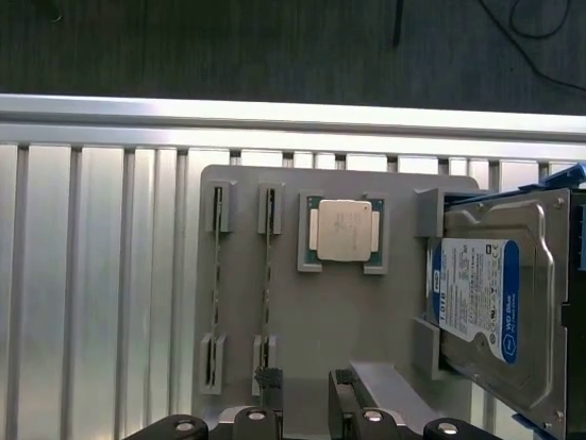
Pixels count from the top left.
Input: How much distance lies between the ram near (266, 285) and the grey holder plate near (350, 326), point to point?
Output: 2.7 inches
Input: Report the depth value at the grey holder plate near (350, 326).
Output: 12.0 inches
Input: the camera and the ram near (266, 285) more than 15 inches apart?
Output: No
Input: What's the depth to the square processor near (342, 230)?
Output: 11.6 inches
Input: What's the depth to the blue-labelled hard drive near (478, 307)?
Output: 9.0 inches
